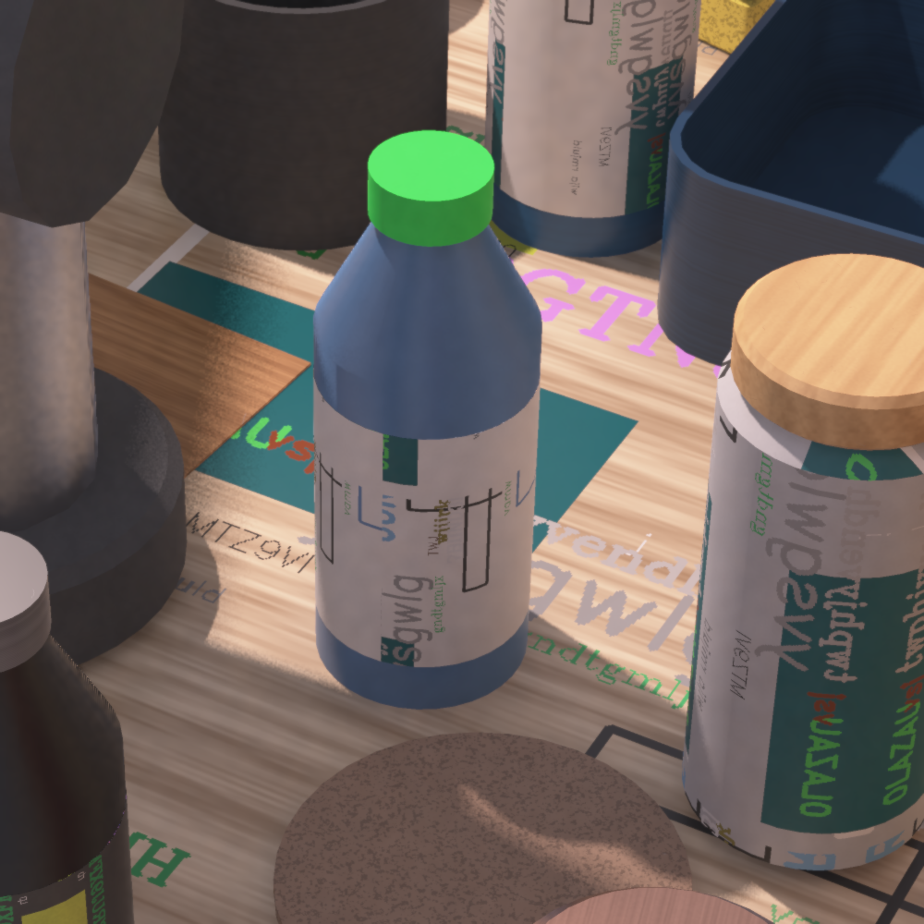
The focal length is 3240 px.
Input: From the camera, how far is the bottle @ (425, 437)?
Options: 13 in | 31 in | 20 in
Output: 31 in
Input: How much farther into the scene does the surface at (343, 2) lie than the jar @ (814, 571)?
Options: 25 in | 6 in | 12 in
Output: 12 in
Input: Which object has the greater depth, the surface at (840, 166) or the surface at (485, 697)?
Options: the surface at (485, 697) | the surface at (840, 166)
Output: the surface at (840, 166)
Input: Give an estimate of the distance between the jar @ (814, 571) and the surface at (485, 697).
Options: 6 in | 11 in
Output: 6 in
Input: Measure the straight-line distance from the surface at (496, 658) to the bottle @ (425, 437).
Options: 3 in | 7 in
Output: 3 in
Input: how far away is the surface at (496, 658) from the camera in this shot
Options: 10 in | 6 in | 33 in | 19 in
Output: 33 in
